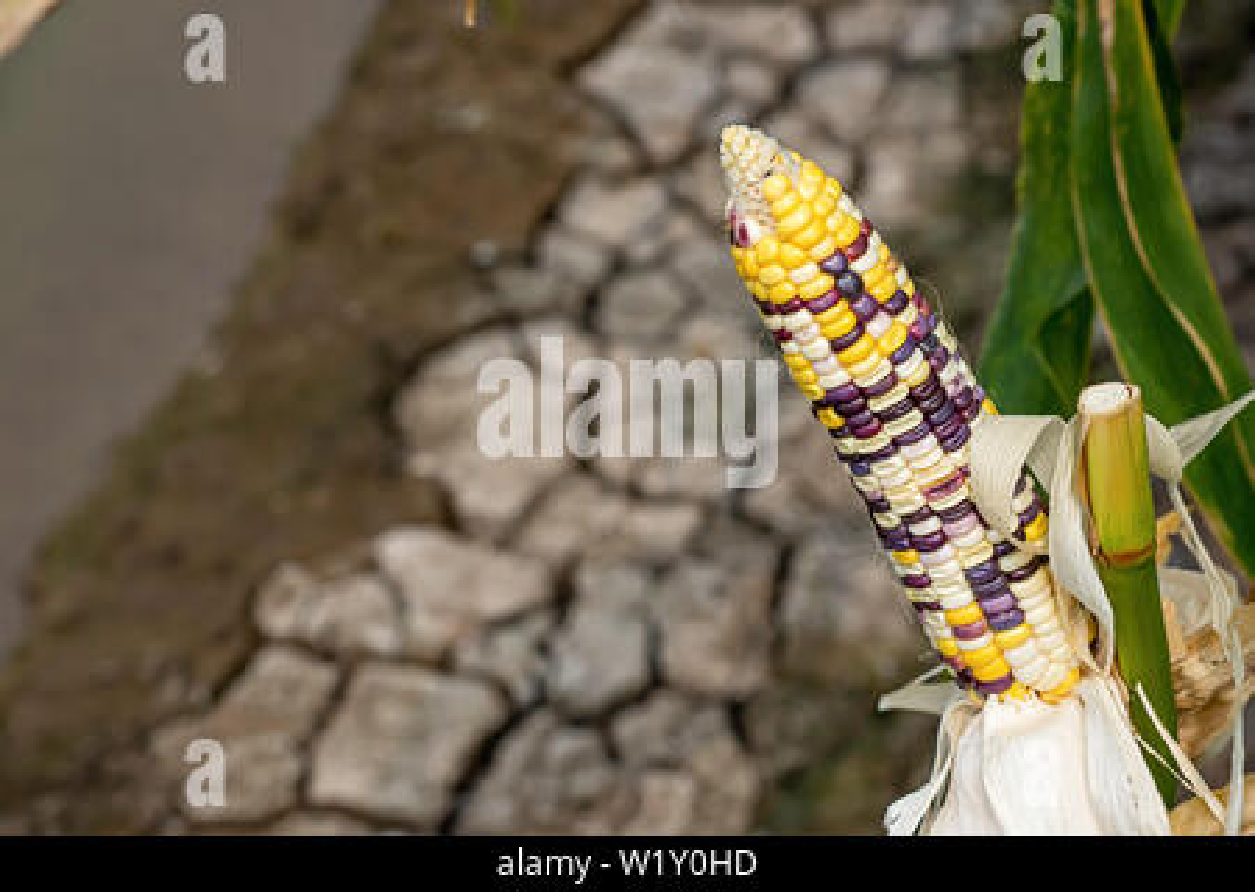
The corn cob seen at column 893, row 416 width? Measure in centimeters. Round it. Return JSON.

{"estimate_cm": 4}

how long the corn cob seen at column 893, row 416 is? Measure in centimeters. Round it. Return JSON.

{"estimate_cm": 16}

